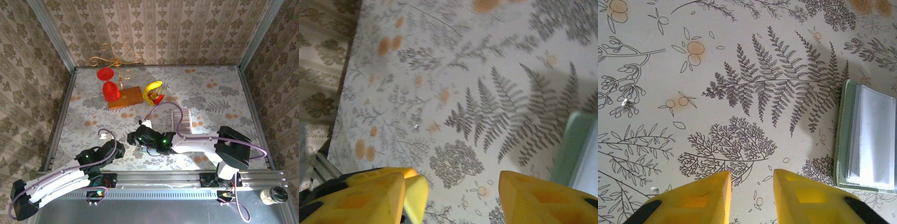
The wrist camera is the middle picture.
Q1. How much left-right adjustment before the fingers are lined up with the card holder at (579, 147)? Tell me briefly.
A1. Maybe 10 cm to the right.

Q2. How much farther forward along the tool axis is the card holder at (579, 147) than the fingertips? Tell me briefly.
A2. About 4 cm along the axis.

